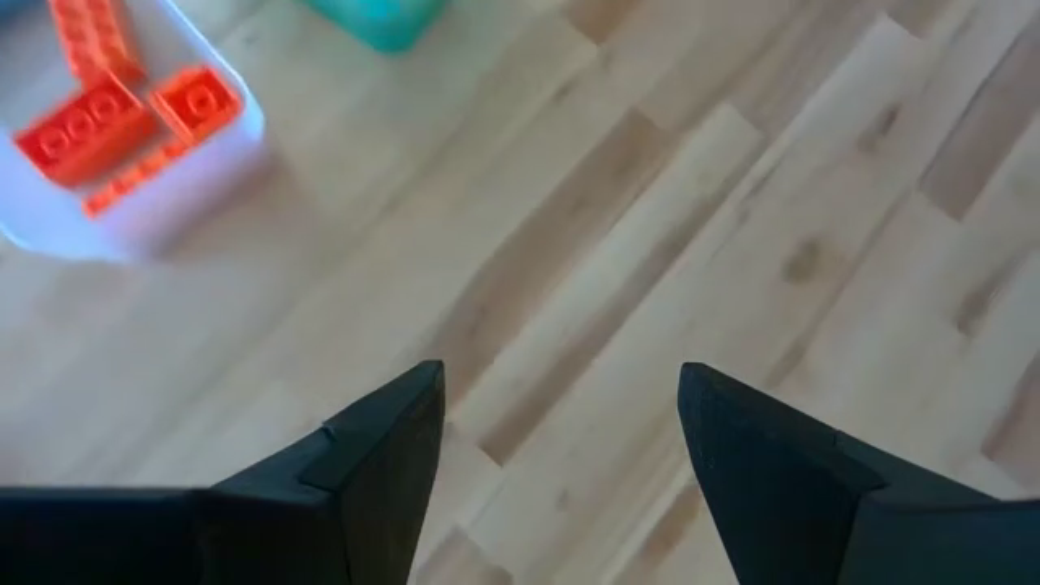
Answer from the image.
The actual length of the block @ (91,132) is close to 6 cm.
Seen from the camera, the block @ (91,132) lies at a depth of 28 cm.
